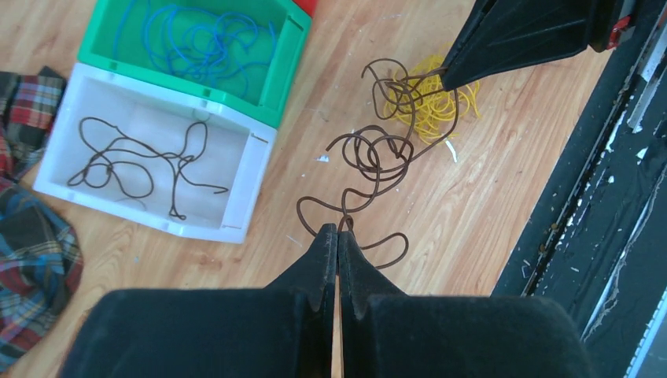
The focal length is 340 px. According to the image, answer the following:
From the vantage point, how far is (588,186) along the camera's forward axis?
1.196 feet

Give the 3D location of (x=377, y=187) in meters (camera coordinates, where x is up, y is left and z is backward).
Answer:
(0.006, -0.040, -0.366)

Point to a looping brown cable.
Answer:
(371, 151)

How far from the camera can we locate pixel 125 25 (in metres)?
0.328

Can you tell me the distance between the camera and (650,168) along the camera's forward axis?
0.361 meters

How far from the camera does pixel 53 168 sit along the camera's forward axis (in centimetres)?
29.8

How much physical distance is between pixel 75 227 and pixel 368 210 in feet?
1.063

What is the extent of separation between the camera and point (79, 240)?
371mm

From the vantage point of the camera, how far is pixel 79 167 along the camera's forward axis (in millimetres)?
321

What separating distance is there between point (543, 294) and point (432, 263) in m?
0.122

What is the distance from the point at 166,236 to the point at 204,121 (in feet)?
0.435

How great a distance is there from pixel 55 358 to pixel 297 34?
0.432 m

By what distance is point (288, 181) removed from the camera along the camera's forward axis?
370 millimetres

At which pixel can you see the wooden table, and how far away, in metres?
(488,197), 0.365 metres

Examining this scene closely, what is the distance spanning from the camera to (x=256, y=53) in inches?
14.79

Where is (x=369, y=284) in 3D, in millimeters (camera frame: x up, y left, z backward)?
(-23, -7, -85)
